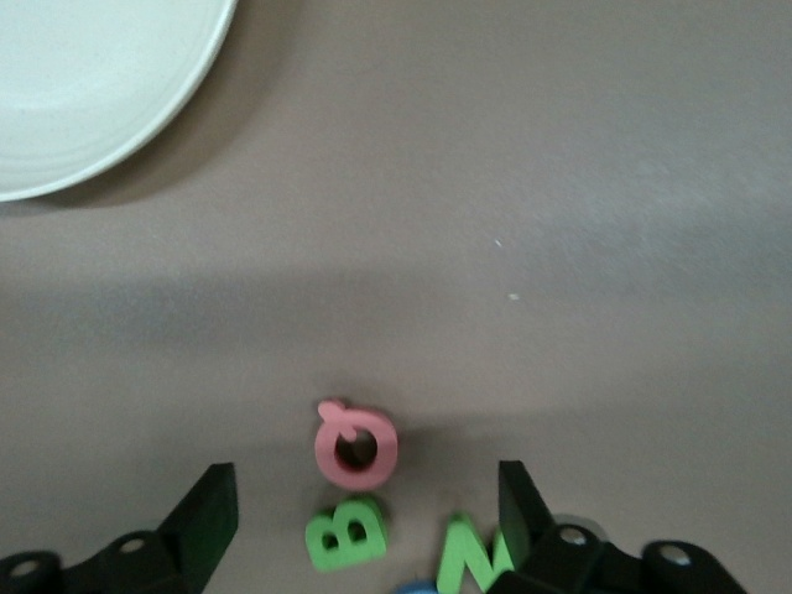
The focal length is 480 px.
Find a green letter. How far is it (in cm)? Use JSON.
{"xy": [350, 537], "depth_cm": 19.2}
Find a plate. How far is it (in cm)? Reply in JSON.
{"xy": [97, 73], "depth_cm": 18.9}
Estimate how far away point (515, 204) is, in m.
0.187
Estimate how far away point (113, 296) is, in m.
0.198
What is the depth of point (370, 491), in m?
0.198
